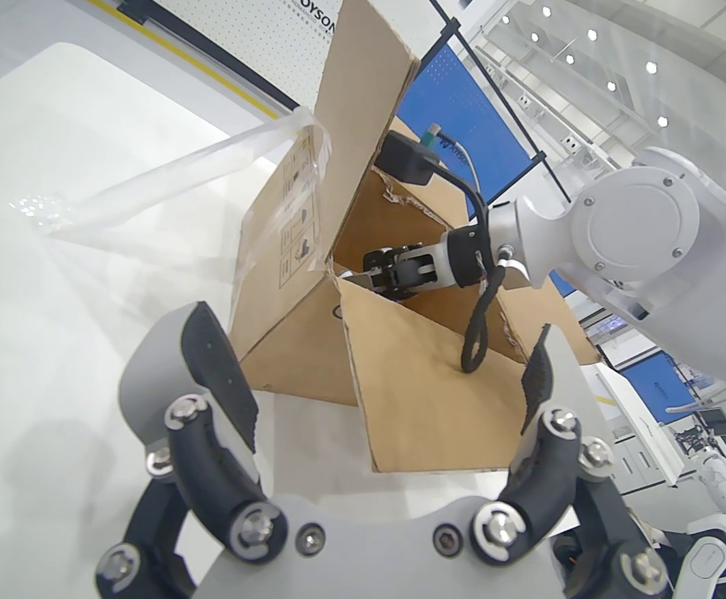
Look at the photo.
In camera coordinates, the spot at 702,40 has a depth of 326.9 centimeters.
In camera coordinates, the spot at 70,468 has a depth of 19.1 centimeters.
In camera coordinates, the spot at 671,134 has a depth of 436.3 centimeters.
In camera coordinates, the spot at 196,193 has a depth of 40.8 centimeters.
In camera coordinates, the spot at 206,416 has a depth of 7.7 centimeters.
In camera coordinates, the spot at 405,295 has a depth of 31.0 centimeters.
